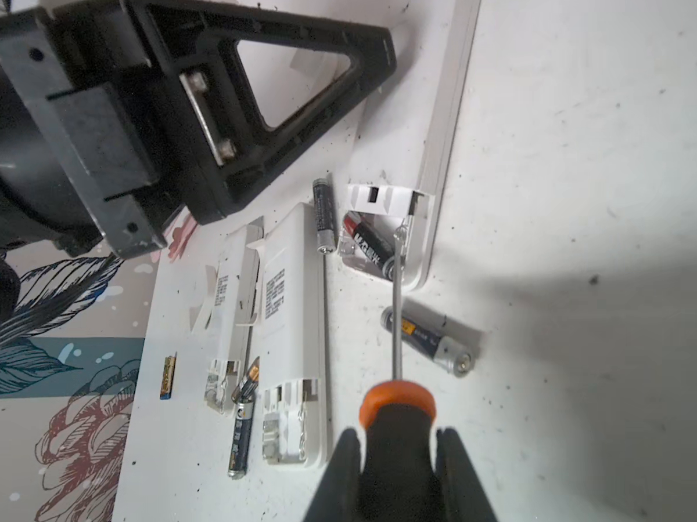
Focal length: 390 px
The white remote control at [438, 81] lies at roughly 0.14 m from the camera.
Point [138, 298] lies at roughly 0.76 m from the camera.
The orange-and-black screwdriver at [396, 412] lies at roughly 0.09 m from the camera.
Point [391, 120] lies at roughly 0.16 m from the camera.
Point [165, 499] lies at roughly 0.43 m from the camera.
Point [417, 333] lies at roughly 0.14 m from the camera.
